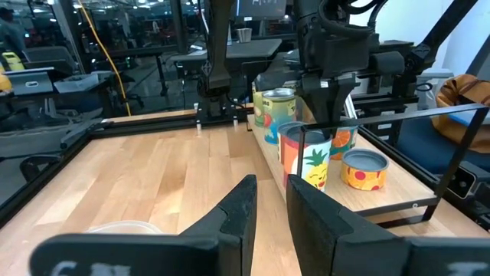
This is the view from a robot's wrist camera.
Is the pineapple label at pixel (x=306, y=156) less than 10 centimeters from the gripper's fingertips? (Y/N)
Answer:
N
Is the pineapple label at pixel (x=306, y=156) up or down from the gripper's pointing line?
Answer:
down
